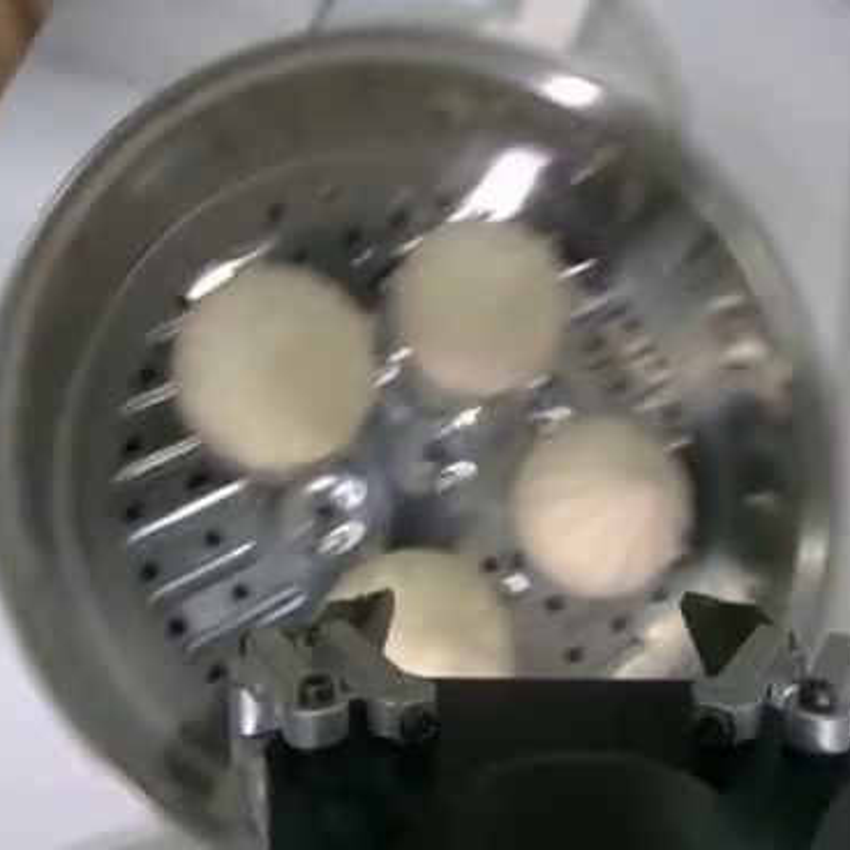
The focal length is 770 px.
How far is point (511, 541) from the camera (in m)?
0.325
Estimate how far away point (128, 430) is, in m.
0.287
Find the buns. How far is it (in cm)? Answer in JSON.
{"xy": [479, 301], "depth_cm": 30.1}
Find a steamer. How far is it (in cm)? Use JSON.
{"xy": [38, 349], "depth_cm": 23.3}
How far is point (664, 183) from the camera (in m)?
0.323
